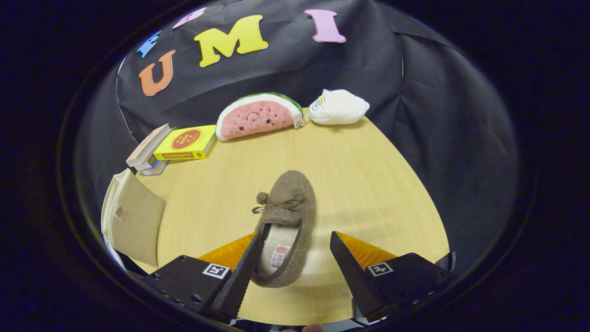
1. What's the z-distance of the round wooden table near (368, 184) from the camera, in inches? Use a full sentence.
The distance between the lens and the round wooden table near (368, 184) is 11.2 in.
2. Report the point-to-point distance between the watermelon plush near (258, 115) and the round wooden table near (368, 184). Answer in inches. Use a full sentence.
The actual distance between the watermelon plush near (258, 115) and the round wooden table near (368, 184) is close to 15.0 in.
3. Can you tell me whether the yellow book near (186, 143) or the surface at (369, 178) is closer to the camera? Use a full sentence.
In the comparison between the yellow book near (186, 143) and the surface at (369, 178), the closer to the camera is the surface at (369, 178).
4. Please estimate how far the yellow book near (186, 143) lies from the white plush near (339, 107). Answer in inches. Use a full sentence.
The distance of the yellow book near (186, 143) from the white plush near (339, 107) is about 21.4 in.
5. Now find how far the surface at (217, 155) is from the surface at (351, 123). Answer in inches. Use a full sentence.
A string stretched from the surface at (351, 123) to the surface at (217, 155) would measure 19.1 in.
